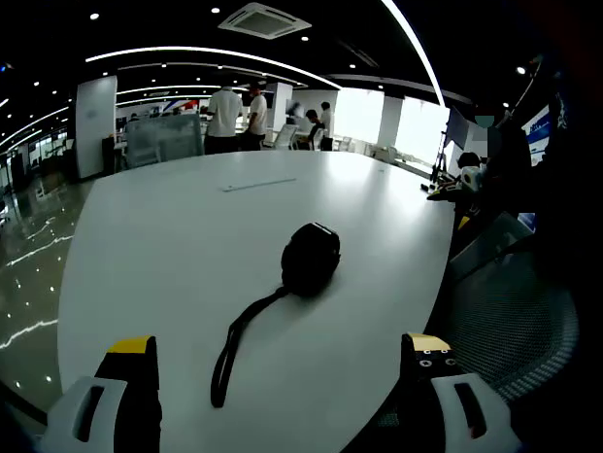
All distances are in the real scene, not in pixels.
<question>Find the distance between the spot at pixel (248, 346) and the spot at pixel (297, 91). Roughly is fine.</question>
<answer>Approx. 825 centimetres</answer>
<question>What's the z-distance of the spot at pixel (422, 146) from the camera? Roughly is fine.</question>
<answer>Approx. 473 centimetres</answer>
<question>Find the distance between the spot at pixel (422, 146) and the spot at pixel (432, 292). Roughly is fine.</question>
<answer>Approx. 594 centimetres</answer>
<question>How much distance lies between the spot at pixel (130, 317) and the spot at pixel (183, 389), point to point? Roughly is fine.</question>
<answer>Approx. 12 centimetres</answer>
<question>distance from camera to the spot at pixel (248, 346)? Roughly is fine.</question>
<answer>Approx. 19 centimetres</answer>
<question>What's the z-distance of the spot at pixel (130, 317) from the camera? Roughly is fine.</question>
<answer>Approx. 17 centimetres</answer>
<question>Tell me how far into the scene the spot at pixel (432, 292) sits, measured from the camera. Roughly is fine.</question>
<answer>Approx. 32 centimetres</answer>
